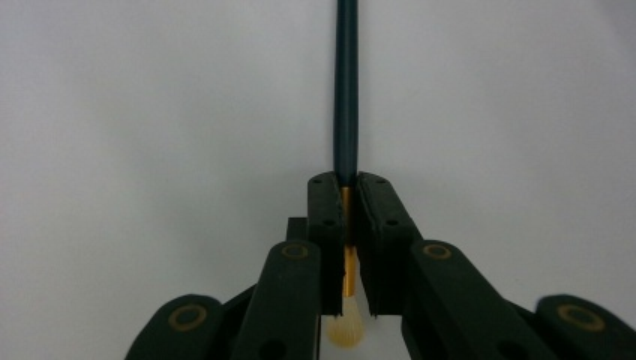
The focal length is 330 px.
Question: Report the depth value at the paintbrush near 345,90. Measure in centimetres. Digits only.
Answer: 10.7

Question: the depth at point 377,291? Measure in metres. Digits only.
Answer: 0.075

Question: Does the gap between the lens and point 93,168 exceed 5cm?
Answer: Yep

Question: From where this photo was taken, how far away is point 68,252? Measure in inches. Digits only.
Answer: 4.5

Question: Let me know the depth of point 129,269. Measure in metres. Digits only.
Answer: 0.113

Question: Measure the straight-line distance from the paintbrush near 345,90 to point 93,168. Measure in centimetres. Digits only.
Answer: 9.1

